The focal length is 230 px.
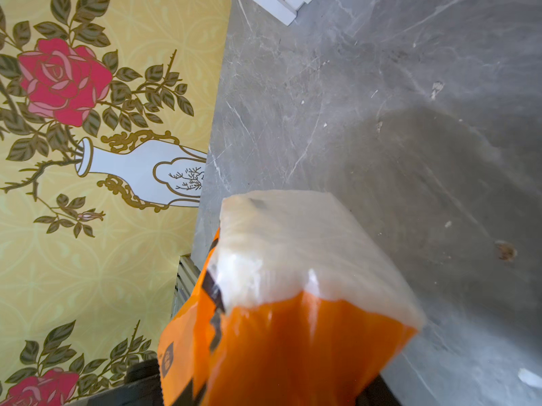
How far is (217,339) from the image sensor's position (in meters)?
0.061

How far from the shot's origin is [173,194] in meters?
0.509

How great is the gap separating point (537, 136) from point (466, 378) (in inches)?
5.19

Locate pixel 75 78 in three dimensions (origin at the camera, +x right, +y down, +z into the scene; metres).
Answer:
(-0.323, -0.193, 0.399)

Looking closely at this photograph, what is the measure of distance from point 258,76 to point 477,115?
283 mm

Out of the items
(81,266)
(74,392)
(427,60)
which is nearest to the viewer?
(427,60)

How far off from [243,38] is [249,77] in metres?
0.089

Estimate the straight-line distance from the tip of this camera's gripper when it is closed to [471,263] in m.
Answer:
0.119

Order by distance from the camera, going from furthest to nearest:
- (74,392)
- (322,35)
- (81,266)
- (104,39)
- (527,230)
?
1. (74,392)
2. (81,266)
3. (104,39)
4. (322,35)
5. (527,230)

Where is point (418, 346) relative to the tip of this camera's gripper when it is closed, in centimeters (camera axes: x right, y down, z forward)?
(9.2, 3.8, 5.2)

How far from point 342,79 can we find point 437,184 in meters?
0.128

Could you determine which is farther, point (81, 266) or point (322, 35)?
point (81, 266)

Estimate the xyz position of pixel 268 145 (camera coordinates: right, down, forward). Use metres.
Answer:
(-0.002, -0.071, 0.304)

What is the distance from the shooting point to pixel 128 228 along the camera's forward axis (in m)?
0.476

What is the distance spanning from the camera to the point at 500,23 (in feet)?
0.423

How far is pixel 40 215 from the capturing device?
0.405 meters

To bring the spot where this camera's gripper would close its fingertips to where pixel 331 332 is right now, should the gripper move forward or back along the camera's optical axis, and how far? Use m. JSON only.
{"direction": "back", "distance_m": 0.036}

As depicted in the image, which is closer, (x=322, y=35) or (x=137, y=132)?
(x=322, y=35)

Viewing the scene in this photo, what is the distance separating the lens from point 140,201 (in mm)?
478

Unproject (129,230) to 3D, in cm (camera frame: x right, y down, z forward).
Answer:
(-28.4, 5.1, 47.7)

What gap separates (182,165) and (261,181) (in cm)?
27.1

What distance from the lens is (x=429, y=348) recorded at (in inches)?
5.55

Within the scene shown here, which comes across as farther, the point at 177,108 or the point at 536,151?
the point at 177,108

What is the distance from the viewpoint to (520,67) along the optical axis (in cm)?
12.0

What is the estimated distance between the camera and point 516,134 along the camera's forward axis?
118 millimetres

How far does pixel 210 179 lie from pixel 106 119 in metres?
0.205

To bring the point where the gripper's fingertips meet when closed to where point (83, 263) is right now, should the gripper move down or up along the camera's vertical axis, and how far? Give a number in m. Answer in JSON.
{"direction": "down", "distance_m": 0.055}
